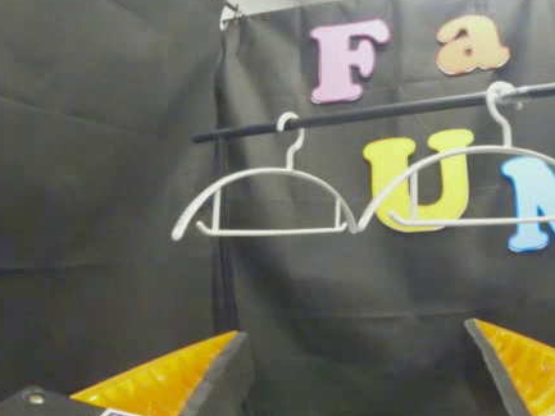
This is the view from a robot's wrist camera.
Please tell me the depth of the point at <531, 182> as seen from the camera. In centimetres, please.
92 cm.
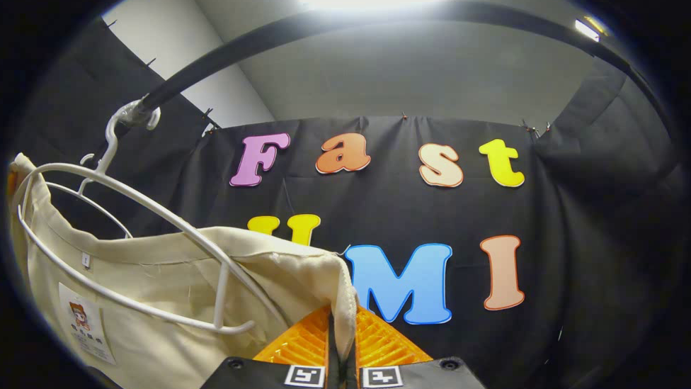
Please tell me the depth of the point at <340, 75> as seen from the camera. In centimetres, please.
219 cm.
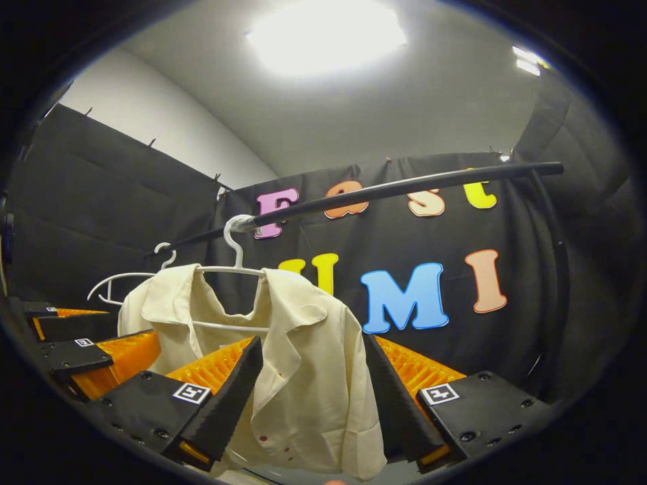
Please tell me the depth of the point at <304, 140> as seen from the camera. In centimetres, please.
253 cm.
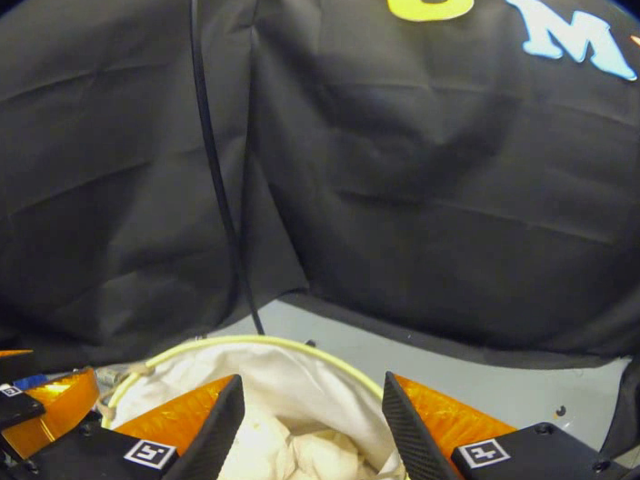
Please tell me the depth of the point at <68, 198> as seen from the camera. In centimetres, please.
56 cm.
